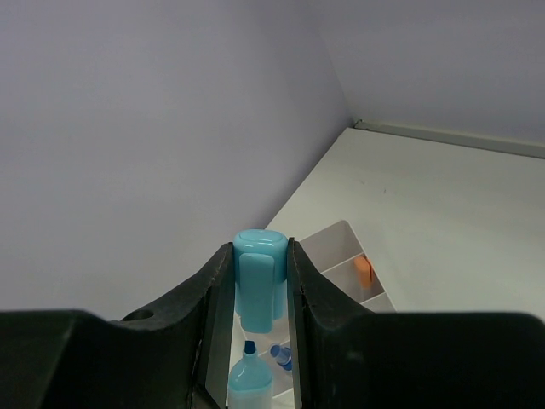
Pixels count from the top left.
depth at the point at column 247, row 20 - 56.7cm
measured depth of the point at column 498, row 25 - 44.6cm
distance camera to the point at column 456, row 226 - 51.2cm
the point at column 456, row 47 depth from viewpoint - 50.4cm
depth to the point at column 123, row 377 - 4.4cm
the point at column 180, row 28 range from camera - 49.8cm
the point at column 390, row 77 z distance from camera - 62.6cm
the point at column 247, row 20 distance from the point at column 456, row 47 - 33.5cm
